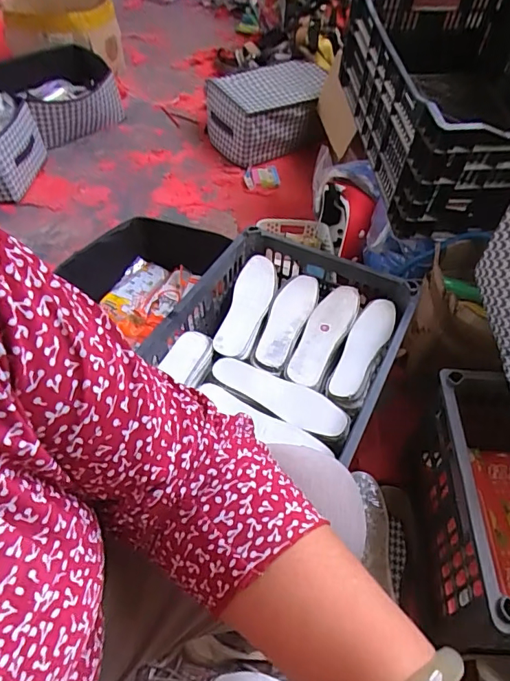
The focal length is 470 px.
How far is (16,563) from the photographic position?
0.215 metres

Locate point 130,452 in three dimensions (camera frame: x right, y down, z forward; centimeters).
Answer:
(-7.0, 6.4, 26.7)

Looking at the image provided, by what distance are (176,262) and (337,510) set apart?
836 mm

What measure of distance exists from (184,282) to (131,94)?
1.563 m

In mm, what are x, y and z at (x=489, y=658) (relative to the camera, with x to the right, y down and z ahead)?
(328, 445, 659)

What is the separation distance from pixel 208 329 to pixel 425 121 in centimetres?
50.1

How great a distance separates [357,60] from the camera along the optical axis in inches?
48.22

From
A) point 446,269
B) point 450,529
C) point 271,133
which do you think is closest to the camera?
point 450,529

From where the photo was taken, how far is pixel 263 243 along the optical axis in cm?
91.1

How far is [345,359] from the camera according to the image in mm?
772

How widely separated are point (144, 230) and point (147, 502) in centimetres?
87.3

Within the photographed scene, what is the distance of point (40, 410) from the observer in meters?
0.224

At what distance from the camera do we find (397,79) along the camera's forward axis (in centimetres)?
94.6

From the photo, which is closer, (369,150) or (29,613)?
(29,613)

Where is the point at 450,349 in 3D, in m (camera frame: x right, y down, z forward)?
(0.364, 0.017, 0.876)

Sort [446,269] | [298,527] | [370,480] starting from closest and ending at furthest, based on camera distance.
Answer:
1. [298,527]
2. [370,480]
3. [446,269]

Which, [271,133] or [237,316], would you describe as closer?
[237,316]

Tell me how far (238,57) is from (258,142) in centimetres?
108.7

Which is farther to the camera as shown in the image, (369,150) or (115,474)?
(369,150)

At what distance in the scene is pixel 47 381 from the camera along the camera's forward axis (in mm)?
221

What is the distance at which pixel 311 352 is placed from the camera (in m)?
0.801

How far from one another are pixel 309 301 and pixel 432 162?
11.96 inches

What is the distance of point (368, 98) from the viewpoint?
41.60 inches
